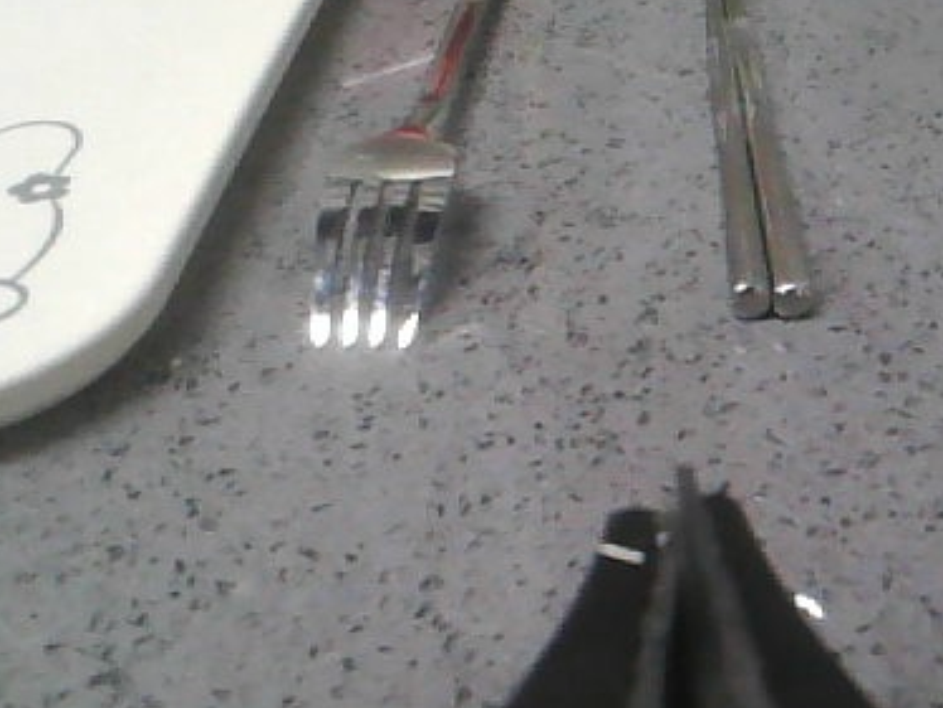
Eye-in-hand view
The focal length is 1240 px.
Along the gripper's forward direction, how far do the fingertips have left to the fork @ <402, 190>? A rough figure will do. About 12 centimeters
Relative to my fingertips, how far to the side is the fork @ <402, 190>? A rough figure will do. 5 centimeters to the left
